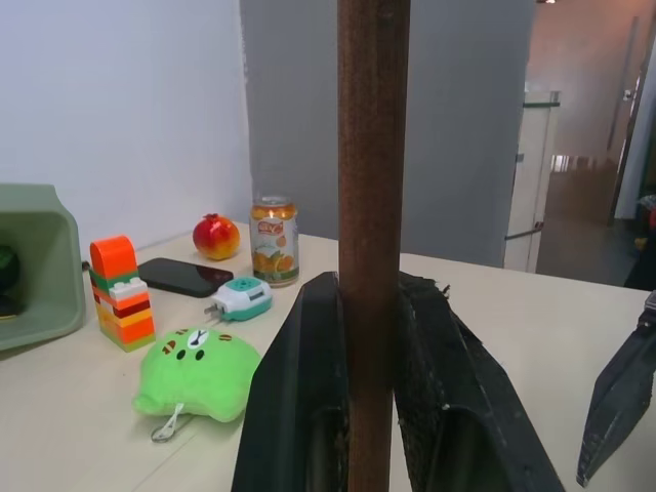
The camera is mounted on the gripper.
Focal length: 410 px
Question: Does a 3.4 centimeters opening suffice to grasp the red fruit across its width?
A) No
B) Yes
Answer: A

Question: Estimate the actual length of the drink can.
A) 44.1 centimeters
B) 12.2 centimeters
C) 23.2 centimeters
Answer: B

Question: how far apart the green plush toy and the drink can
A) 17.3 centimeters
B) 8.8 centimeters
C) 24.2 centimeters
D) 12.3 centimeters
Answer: C

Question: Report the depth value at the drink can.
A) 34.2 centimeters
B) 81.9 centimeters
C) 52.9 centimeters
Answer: C

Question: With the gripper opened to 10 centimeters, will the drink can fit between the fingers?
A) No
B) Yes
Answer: B

